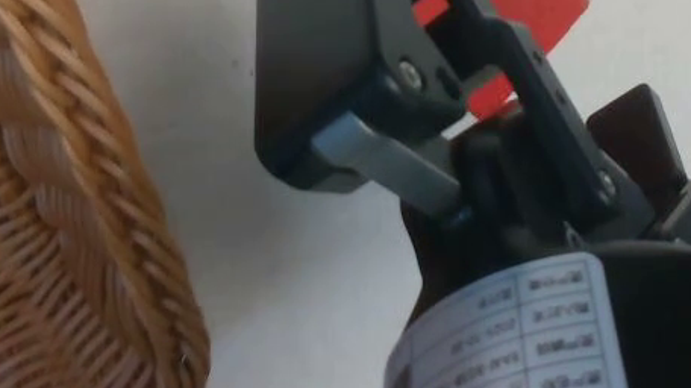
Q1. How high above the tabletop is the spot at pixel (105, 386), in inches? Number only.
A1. 1.9

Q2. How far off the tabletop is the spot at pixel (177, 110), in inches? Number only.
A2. 0.0

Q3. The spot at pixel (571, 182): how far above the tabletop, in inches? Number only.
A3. 6.1

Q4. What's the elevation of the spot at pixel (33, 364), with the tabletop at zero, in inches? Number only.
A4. 1.2

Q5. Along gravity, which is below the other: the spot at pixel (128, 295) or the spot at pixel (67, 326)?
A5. spot at pixel (67, 326)

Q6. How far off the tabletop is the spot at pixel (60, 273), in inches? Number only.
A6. 0.6

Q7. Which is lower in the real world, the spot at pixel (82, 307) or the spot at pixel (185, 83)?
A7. spot at pixel (185, 83)

